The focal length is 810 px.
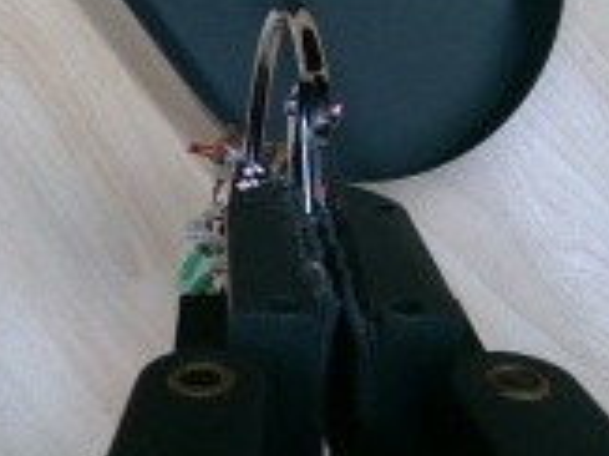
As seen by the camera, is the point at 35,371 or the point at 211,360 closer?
the point at 211,360

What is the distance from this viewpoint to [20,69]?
0.316m

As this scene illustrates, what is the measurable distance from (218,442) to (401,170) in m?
0.276

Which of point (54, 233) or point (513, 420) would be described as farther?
point (54, 233)

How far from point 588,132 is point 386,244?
27.7 cm

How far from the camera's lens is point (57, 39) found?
1.042 ft

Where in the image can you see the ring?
[293,102]

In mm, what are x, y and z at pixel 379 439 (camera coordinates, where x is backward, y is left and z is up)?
(-84, -7, -22)

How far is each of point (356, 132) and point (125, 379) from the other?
13.8cm

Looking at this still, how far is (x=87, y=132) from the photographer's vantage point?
12.63 inches

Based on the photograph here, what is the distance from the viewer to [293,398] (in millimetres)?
84

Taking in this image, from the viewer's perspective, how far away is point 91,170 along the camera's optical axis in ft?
1.055

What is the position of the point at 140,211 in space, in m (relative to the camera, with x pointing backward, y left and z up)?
(-0.325, 0.067, 0.007)

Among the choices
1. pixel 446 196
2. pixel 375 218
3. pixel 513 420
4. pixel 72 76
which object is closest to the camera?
pixel 513 420

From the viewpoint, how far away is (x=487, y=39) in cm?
34.0

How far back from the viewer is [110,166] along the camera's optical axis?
32.2 cm

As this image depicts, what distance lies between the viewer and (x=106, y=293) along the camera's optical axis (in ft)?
1.064

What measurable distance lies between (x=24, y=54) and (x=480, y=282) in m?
0.209
